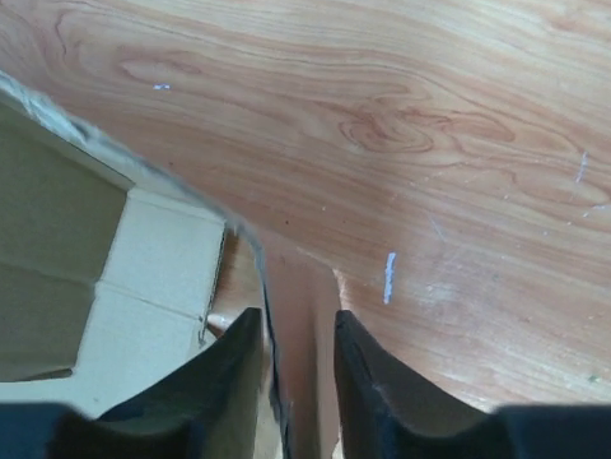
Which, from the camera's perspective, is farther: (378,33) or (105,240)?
(105,240)

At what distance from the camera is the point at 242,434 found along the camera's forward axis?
0.096m

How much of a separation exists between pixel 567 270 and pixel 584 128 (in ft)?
0.219

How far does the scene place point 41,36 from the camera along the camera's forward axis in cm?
27.8

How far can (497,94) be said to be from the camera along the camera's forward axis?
0.237 metres

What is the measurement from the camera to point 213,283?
261 millimetres

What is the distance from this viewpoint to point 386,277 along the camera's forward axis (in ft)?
0.818

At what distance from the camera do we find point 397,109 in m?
0.246

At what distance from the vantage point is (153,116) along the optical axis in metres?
0.268

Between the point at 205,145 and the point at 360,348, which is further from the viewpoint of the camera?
the point at 205,145

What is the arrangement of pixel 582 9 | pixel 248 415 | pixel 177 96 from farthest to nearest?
pixel 177 96
pixel 582 9
pixel 248 415

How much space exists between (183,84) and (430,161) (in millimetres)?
134

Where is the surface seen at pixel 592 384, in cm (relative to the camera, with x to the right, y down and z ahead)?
(13.8, 7.4, 23.3)

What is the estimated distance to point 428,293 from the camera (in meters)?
0.246

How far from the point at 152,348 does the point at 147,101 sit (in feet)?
0.436

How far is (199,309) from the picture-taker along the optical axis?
261 mm

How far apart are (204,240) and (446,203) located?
0.125 metres

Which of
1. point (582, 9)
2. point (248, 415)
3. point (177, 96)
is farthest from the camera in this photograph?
point (177, 96)

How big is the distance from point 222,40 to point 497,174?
15.4 centimetres

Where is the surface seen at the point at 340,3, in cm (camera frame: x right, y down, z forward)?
(1.7, -11.1, 24.9)

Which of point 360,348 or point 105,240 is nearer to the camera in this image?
point 360,348

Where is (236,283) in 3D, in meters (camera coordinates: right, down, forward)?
(-0.037, 0.029, 0.263)

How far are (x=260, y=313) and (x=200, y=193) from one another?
13.5 cm
